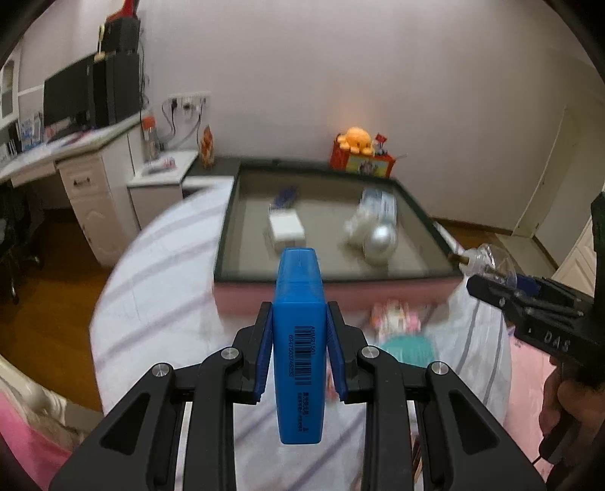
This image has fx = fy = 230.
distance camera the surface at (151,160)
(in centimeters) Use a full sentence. The z-distance from the camera to the surface at (151,160) is 104.4 centimeters.
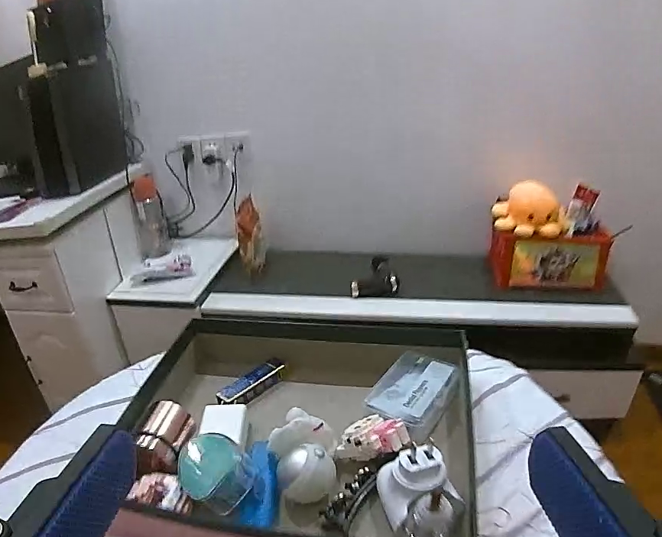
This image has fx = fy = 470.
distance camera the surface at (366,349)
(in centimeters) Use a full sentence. The z-distance from the camera to the surface at (366,349) is 45.7 centimeters.
